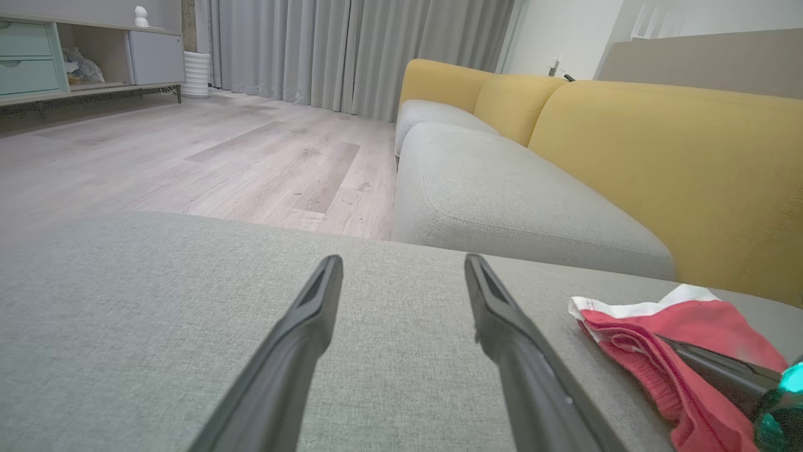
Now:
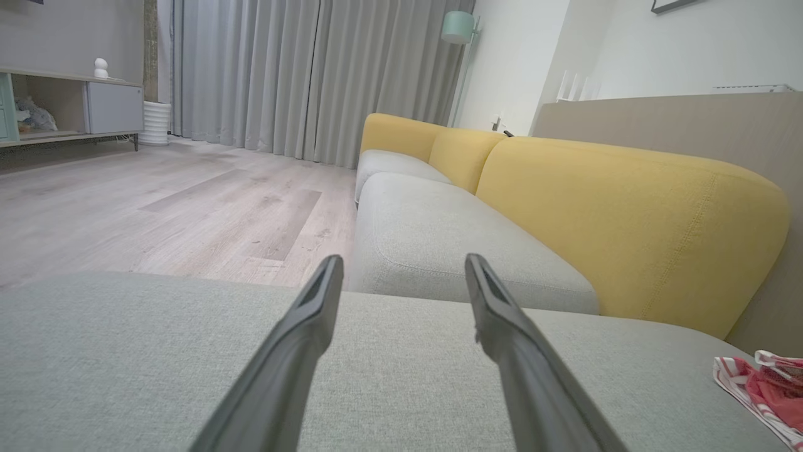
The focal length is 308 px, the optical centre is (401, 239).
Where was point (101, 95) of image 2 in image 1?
[143, 45]
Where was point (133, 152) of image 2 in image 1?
[176, 104]
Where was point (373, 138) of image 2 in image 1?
[414, 87]
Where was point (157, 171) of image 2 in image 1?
[200, 122]
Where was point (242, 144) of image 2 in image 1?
[280, 96]
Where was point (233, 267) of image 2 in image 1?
[276, 218]
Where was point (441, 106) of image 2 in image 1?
[490, 50]
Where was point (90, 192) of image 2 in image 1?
[139, 142]
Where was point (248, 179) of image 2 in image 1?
[287, 131]
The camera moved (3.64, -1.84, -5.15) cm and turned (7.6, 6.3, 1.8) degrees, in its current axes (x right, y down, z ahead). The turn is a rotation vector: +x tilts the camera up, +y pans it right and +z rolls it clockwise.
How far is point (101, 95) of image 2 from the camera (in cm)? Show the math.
Same point in image 1: (143, 45)
Lens distortion: too large to triangulate
Estimated depth ≈ 183.1 cm
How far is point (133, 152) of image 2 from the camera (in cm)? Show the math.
Same point in image 1: (176, 104)
Lens distortion: too large to triangulate
Estimated depth ≈ 223.1 cm
